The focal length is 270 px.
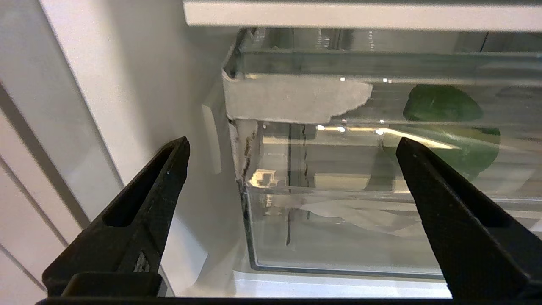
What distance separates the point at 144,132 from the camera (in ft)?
0.379

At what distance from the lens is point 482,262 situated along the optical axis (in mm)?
74

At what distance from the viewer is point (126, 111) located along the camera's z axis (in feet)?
0.353

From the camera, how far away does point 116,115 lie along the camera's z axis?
0.358 ft

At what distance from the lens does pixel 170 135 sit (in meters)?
0.130

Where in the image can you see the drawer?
(339, 220)

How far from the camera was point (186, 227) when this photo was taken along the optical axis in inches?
5.84

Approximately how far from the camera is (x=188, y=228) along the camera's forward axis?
5.99 inches
